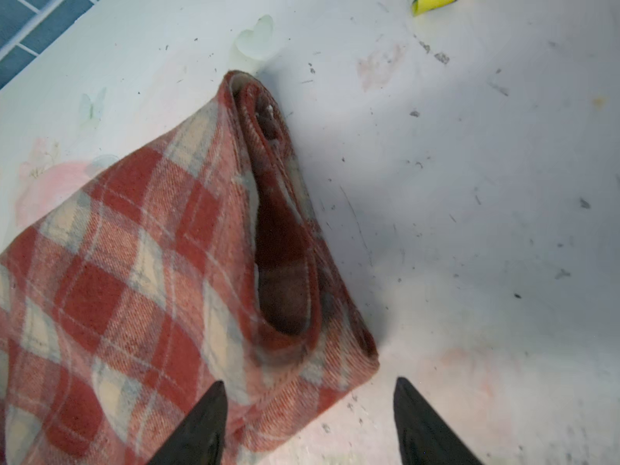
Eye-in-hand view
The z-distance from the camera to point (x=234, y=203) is 13 cm.
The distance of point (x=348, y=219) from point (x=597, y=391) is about 13 cm.
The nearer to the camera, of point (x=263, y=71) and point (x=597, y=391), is point (x=597, y=391).
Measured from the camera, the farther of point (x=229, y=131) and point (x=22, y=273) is point (x=22, y=273).
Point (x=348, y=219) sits 16 cm from the camera.
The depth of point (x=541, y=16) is 14 cm.
